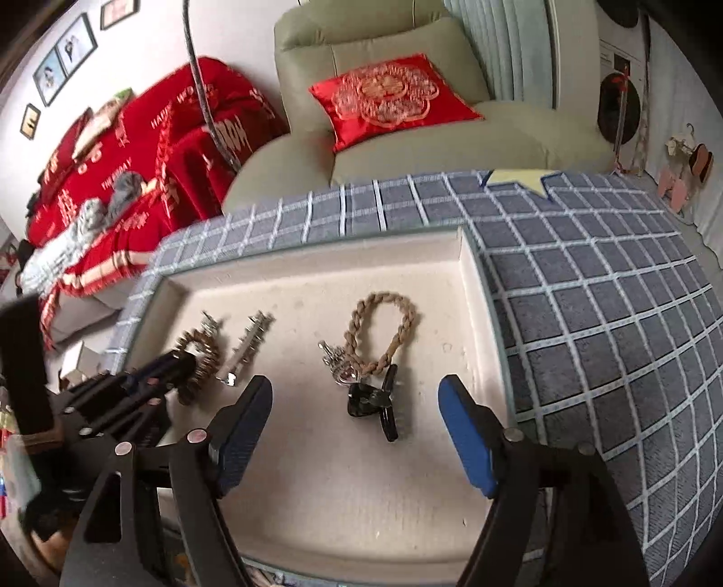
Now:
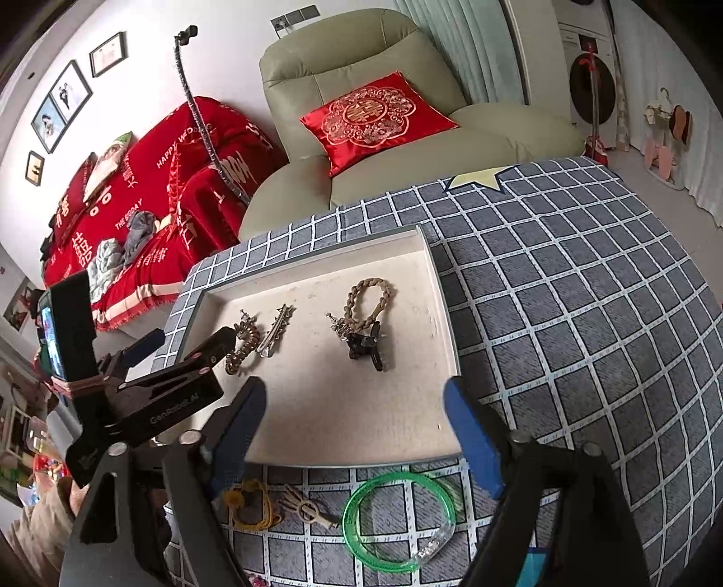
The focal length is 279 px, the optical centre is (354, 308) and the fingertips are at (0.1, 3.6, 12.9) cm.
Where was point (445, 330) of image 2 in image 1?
[490, 384]
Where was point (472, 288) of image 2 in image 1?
[522, 328]
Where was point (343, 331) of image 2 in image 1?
[341, 369]
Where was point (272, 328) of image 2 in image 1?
[240, 345]
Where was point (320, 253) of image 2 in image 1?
[317, 245]
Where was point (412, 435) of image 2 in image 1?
[427, 529]
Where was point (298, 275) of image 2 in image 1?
[283, 270]
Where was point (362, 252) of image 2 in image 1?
[376, 250]
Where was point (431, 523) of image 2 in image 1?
out of view
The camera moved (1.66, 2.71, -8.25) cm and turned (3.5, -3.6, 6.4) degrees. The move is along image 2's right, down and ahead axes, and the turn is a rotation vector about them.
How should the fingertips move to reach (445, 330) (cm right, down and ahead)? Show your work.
Match in image 1: (490, 384)
Lens distortion: too large to triangulate
Estimated depth ~ 20.1 cm
Right of the camera ~ 6.9 cm
Down from the camera ~ 1.6 cm
From the fingertips = (right, down, depth) - fingertips = (6.9, 1.6, 20.1) - (0.1, 3.6, 12.9) = (6.8, -2.0, 7.2) cm
Between the fingers? no
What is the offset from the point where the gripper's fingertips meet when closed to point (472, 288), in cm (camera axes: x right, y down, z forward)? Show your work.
Match in image 1: (522, 328)
Lens distortion: too large to triangulate
Estimated depth ~ 23.4 cm
Right of the camera ~ 10.6 cm
Down from the camera ~ -1.8 cm
From the fingertips = (right, down, depth) - fingertips = (10.6, -1.8, 23.4) - (0.1, 3.6, 12.9) = (10.5, -5.4, 10.5) cm
Between the fingers? no
